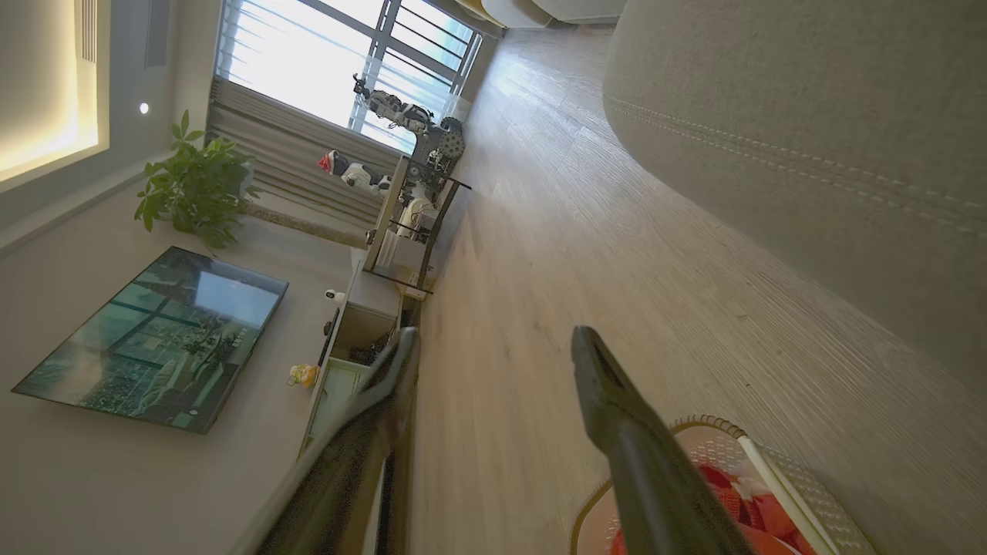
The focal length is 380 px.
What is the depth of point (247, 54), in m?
3.21
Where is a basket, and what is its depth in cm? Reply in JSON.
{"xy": [778, 469], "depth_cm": 34.6}
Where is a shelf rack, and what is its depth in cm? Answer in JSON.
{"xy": [417, 208], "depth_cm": 310.3}
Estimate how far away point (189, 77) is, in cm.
312.3
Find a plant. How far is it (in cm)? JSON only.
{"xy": [197, 184], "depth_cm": 298.2}
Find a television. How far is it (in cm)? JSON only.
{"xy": [154, 339], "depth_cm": 210.3}
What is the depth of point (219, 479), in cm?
171.4
